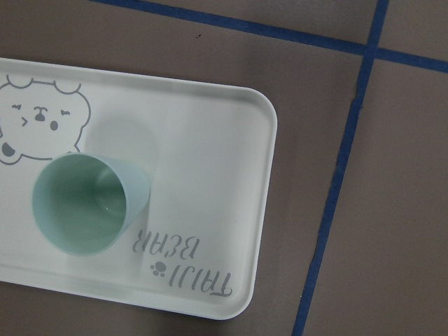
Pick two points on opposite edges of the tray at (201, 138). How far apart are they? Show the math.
Actual span ≈ 22.4 cm
Edges: (112, 300), (140, 75)
Span in the image = √((140 − 112)² + (300 − 75)²) = 227 px
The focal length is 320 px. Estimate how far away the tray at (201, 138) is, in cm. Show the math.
Depth = focal length × actual span ÷ span in the image = 320 × 22.4 ÷ 227 = 31.6 cm
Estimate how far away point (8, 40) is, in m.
0.321
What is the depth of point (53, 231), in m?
0.250
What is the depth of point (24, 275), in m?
0.330
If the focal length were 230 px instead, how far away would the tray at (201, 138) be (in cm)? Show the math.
Depth = focal length × actual span ÷ span in the image = 230 × 22.4 ÷ 227 = 22.7 cm
